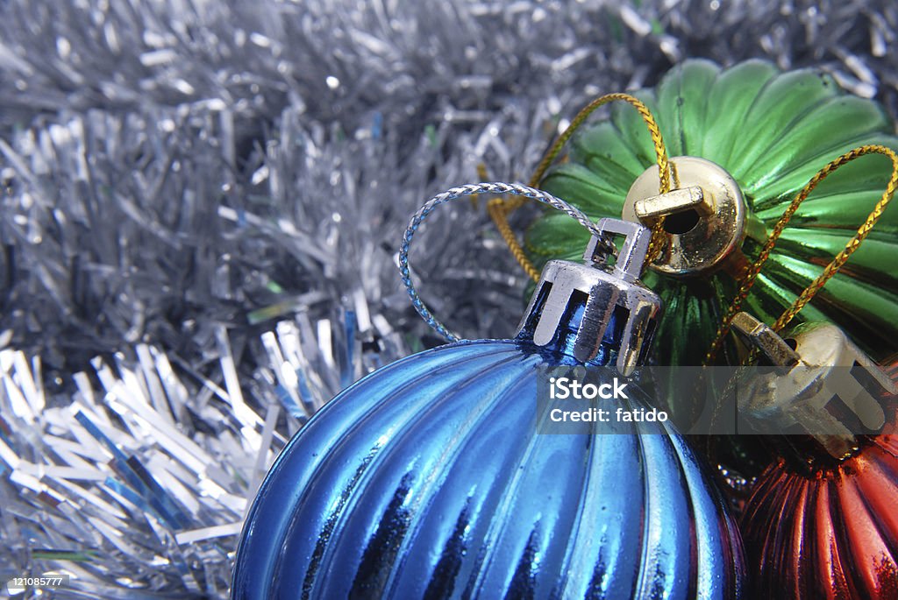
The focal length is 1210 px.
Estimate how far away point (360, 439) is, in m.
0.102
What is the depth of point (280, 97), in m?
0.175
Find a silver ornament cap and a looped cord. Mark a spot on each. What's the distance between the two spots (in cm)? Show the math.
Silver ornament cap: at (597, 300), depth ≈ 10.6 cm
Looped cord: at (474, 191), depth ≈ 11.5 cm
Offset in the image plane ≈ 1.5 cm
Depth offset = 11.5 − 10.6 = 0.9 cm
Straight-line distance = √(offset in the image plane² + depth offset²) = √(1.5² + 0.9²) = 1.7 cm
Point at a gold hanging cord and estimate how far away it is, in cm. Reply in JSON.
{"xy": [550, 157], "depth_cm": 13.4}
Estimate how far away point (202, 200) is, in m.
0.149
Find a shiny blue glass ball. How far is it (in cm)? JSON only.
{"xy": [480, 494], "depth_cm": 9.7}
